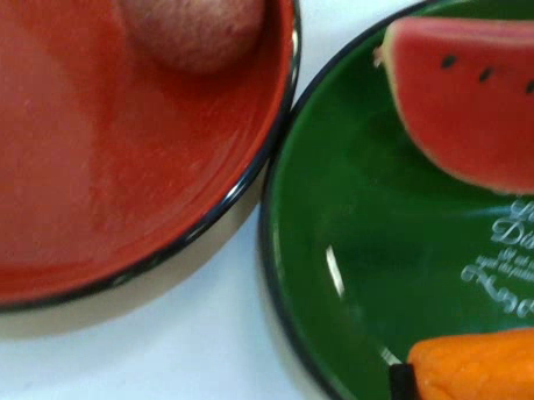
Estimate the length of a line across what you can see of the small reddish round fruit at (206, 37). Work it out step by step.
Actual size ~ 5.2 cm
Edges: (134, 37), (256, 37)
Apparent size = 256 - 134 = 122 px
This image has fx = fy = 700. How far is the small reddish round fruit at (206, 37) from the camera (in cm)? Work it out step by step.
Distance from the camera = focal length * actual size / apparent size = 700 * 5.2 / 122 = 29.8 cm
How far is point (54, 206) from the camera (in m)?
0.317
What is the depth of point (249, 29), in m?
0.304
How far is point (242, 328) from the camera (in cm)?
30.2
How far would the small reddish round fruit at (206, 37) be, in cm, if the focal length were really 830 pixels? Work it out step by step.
Distance from the camera = focal length * actual size / apparent size = 830 * 5.2 / 122 = 35.4 cm
